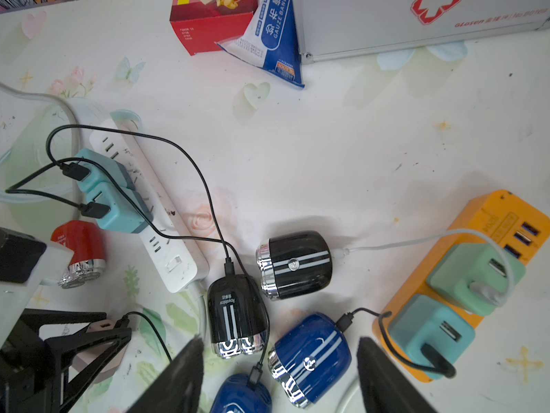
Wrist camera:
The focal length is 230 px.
Judging by eye, the blue shaver located at 313,353 is 20.1 cm from the camera.
The blue shaver located at 313,353 measures 6.8 cm across.
